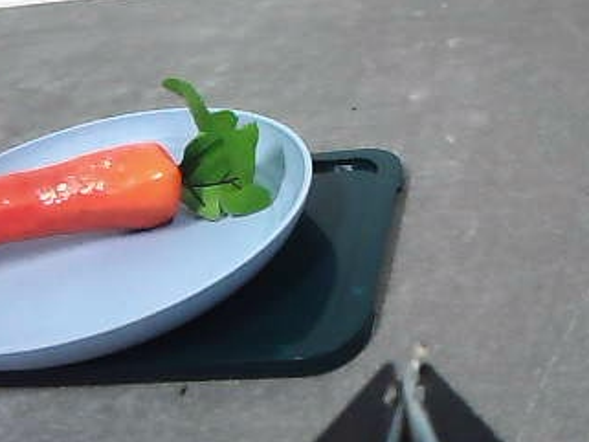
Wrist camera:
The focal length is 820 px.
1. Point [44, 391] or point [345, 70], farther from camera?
point [345, 70]
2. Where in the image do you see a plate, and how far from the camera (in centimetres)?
[79, 299], 37.5 cm
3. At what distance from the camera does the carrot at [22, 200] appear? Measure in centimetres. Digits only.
38.5
